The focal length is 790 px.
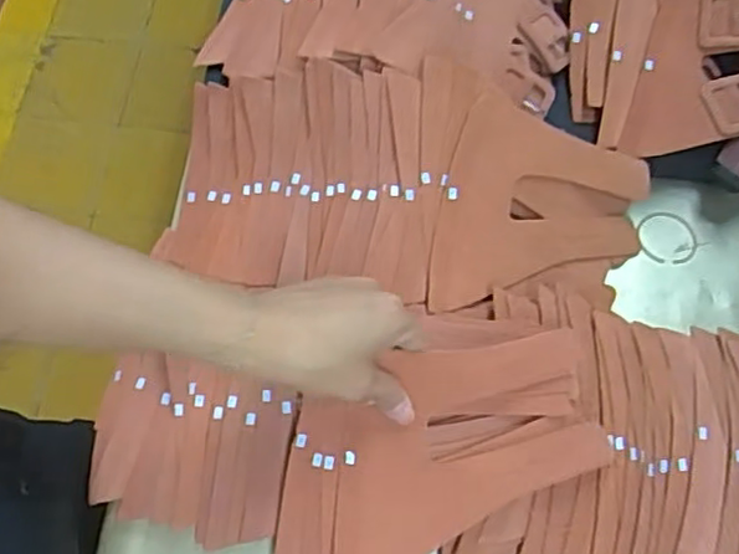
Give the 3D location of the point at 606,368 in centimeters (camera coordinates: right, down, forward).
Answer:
(15.7, 6.1, 52.8)

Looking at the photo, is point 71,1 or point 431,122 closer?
point 431,122

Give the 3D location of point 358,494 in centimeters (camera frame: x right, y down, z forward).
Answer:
(-0.7, 13.3, 48.3)

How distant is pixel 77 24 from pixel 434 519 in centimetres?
147.6

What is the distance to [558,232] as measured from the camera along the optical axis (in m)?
0.59

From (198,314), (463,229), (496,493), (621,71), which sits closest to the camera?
(198,314)

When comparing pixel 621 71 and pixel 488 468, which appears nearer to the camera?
pixel 488 468

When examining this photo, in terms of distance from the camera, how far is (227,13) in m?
0.67

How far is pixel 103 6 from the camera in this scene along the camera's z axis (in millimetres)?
1640

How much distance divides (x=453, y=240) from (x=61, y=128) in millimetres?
1235

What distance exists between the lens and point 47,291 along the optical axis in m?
0.36

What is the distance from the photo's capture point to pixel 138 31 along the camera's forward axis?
1.60m

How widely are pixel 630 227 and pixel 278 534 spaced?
35.1 cm

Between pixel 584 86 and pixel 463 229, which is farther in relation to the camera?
pixel 584 86

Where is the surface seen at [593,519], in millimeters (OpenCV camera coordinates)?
(144, 156, 510)

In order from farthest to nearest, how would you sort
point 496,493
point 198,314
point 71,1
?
point 71,1, point 496,493, point 198,314

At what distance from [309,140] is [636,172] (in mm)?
246

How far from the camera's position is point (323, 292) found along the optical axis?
43.4 cm

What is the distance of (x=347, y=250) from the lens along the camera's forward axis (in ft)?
1.83

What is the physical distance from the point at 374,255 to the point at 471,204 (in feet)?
0.26

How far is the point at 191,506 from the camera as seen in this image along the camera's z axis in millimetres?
530

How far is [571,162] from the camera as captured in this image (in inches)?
22.80

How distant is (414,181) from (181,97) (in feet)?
3.61
